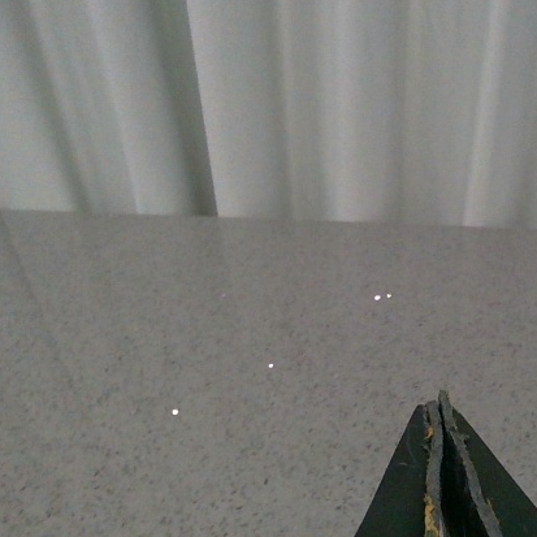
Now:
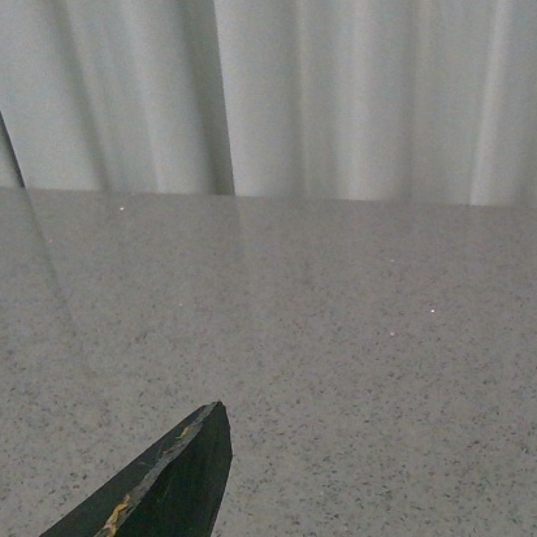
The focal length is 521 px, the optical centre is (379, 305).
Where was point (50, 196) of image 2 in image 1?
[24, 218]
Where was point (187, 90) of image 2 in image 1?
[164, 108]
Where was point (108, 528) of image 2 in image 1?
on the gripper
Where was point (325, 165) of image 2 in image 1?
[311, 185]
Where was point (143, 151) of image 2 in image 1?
[120, 171]
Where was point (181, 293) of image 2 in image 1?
[151, 340]
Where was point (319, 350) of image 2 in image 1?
[292, 414]
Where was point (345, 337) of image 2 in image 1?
[321, 397]
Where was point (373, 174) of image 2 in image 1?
[361, 195]
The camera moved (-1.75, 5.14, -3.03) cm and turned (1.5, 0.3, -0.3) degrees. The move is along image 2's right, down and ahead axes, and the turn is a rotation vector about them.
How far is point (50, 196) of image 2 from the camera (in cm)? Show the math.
Match in image 1: (24, 218)
Lens distortion: small
Corrected for the turn = (24, 218) rotated by (-1.5, -0.3, 0.3) degrees = (22, 230)
Shift in y = 230 − 196 = 34 px
Pixels from centre = 230 − 305 = -75 px
Depth = (focal length × move down − pixels from centre × move ahead) ÷ shift = (521 × 5.14 − (-75) × (-3.03)) ÷ 34 = (2677.94 − 227.25) ÷ 34 = 2450.69 ÷ 34 = 72.1 cm
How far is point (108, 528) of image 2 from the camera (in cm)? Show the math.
Match in image 1: it moves with the camera, so can't triangulate
Depth ≈ 6.6 cm
